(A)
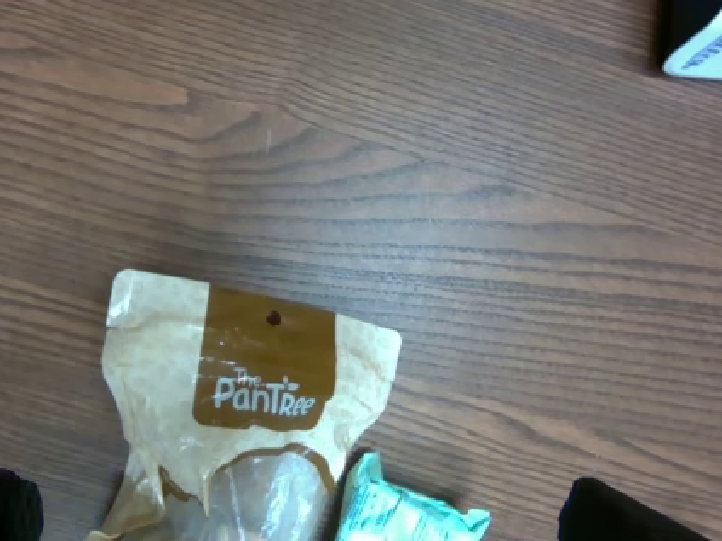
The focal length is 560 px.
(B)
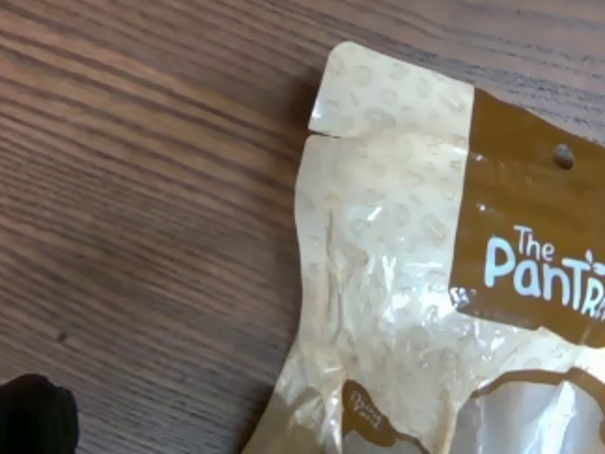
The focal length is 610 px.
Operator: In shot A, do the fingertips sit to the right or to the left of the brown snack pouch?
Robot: right
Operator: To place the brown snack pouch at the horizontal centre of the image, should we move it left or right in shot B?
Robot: left
